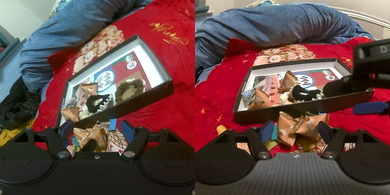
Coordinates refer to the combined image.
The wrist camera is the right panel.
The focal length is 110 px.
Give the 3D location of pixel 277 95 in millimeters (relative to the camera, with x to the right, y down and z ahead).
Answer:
(-38, -5, 282)

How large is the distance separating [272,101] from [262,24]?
49.4cm

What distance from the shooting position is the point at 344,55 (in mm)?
498

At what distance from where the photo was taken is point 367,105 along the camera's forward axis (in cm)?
14.1

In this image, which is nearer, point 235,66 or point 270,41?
point 235,66

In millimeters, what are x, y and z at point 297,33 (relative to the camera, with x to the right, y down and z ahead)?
(25, -387, 593)

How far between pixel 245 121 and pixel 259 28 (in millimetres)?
546

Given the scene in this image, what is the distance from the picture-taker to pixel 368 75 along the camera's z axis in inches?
2.84

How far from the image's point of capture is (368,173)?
0.036 metres

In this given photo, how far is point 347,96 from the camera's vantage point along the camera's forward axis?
21.2 centimetres

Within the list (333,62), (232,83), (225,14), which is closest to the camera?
(232,83)

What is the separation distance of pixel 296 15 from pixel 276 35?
0.540ft

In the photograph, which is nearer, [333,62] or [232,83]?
[232,83]

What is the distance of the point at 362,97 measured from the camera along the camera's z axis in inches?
8.74

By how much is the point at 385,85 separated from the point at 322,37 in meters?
0.775

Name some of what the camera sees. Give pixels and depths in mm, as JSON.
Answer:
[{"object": "peach snack packet", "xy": [289, 132], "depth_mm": 178}, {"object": "red blanket", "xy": [208, 105], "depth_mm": 254}, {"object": "black box", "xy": [284, 109], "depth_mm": 206}]

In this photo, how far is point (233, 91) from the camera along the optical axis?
11.97 inches

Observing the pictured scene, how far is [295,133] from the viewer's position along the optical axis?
0.179 meters
